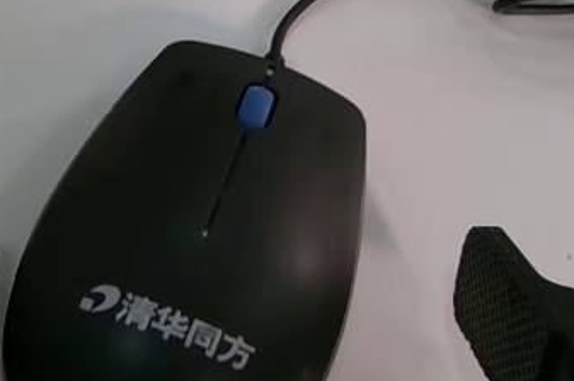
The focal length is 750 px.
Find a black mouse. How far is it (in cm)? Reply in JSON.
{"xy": [188, 262], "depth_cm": 13.7}
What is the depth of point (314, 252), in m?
0.145
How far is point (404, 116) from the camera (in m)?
0.212
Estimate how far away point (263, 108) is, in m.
0.160
